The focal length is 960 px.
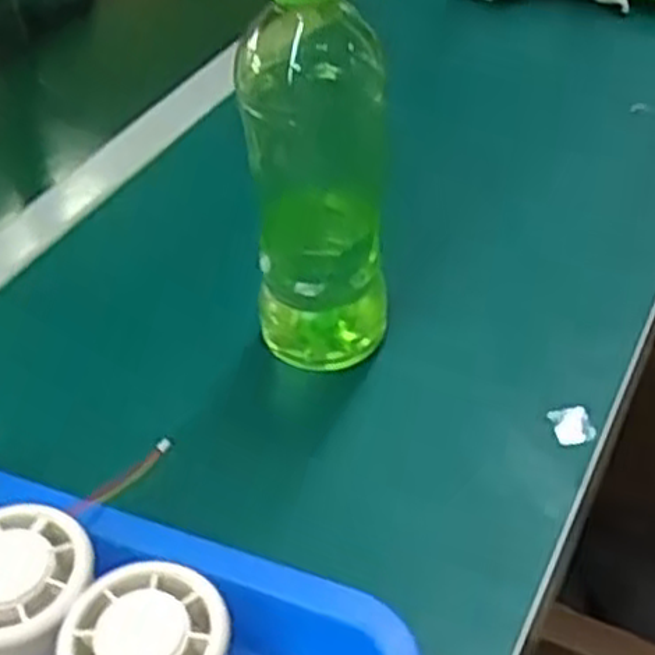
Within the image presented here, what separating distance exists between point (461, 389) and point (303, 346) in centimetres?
8.4

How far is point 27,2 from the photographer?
1.023 m

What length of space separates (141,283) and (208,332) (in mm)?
43

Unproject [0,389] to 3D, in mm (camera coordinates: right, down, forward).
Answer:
(-180, 34, 532)

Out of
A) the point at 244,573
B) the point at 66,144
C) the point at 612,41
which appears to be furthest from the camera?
the point at 66,144

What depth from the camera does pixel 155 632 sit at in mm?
331

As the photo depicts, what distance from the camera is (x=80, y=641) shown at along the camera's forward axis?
33.1cm

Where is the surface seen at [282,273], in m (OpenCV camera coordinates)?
(-0.022, -0.026, 0.465)

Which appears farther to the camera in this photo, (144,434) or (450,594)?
(144,434)

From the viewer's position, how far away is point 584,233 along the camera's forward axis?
724 mm

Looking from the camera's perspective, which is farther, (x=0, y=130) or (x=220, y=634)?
(x=0, y=130)

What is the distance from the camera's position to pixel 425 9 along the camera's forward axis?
829mm

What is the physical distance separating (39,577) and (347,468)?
0.547 ft

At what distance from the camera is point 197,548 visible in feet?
1.247

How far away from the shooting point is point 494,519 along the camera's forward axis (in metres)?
0.431

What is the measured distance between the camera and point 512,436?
46.2 cm

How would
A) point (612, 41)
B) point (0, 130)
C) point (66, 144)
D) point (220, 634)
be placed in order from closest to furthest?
point (220, 634), point (612, 41), point (0, 130), point (66, 144)

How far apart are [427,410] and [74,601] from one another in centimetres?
20.3

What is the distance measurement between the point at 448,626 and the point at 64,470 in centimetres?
24.6

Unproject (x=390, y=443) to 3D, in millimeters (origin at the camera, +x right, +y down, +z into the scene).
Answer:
(31, 57, 474)

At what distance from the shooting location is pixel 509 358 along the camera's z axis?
0.509m

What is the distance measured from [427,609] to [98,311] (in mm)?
230
